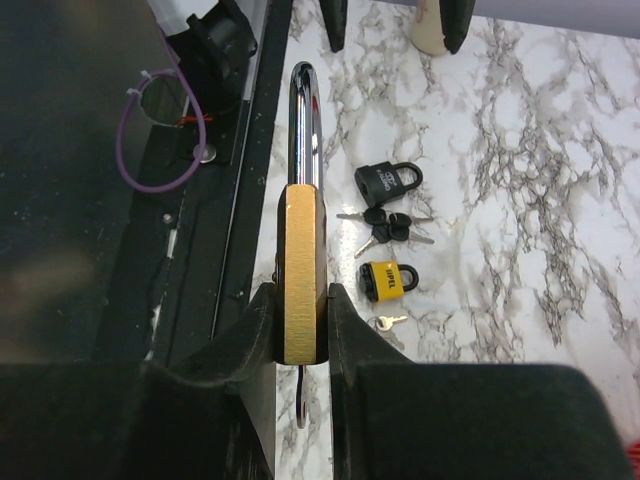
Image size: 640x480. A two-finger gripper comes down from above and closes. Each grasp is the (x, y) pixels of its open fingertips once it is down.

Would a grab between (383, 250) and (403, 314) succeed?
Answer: Yes

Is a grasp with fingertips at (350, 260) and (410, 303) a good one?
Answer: Yes

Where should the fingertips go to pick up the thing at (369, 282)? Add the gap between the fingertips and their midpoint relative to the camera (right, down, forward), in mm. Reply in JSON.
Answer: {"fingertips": [[352, 288], [404, 279]], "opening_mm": 66, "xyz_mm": [68, 50, 476]}

